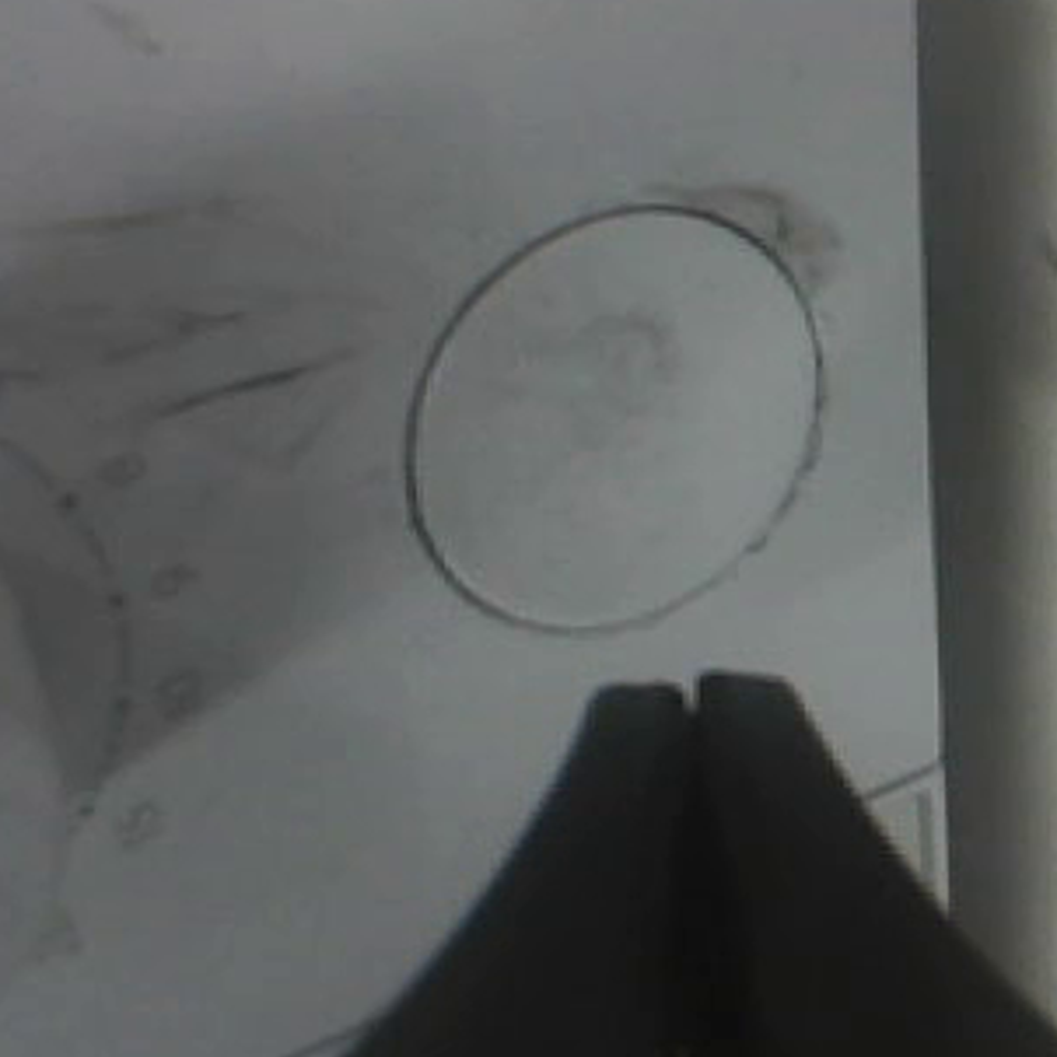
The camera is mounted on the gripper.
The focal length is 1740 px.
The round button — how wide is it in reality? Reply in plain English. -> Best guess: 35 mm.
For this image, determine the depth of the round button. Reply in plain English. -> It's 135 mm away.
